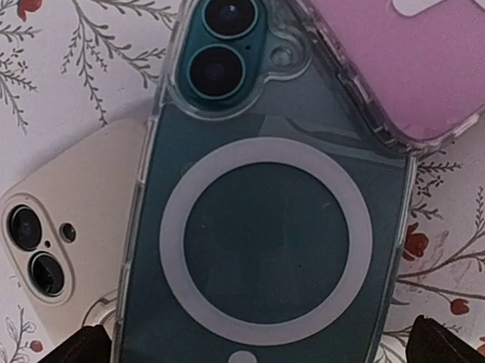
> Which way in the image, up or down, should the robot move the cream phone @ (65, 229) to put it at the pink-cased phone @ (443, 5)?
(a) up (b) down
a
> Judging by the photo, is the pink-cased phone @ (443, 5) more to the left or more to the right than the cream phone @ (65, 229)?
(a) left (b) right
b
